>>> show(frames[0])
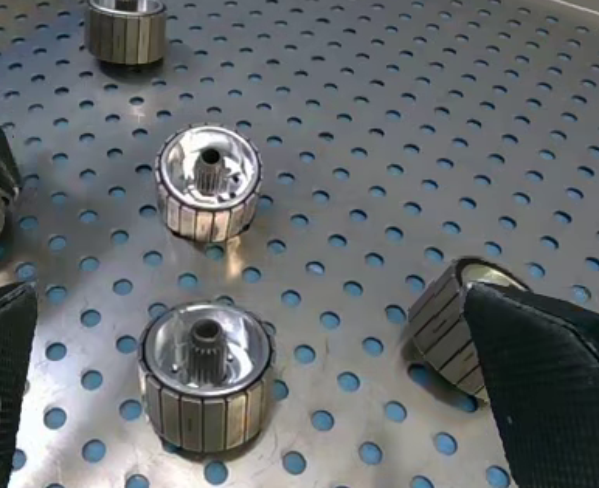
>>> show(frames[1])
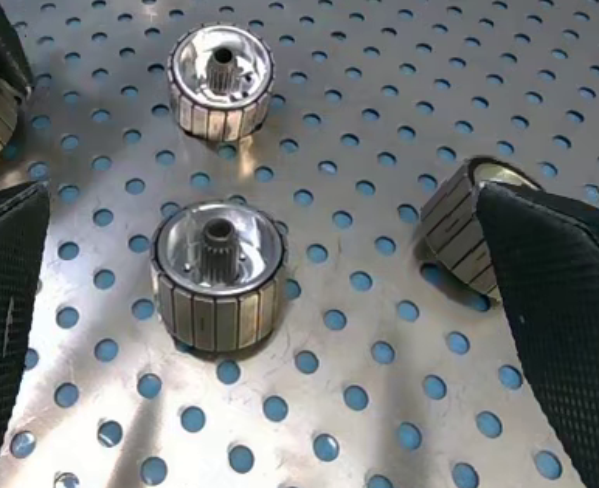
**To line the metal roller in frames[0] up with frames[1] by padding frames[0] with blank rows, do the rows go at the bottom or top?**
Bottom

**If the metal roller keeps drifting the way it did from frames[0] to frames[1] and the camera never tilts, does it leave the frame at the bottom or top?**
Top

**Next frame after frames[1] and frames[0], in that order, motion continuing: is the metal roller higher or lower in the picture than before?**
Lower

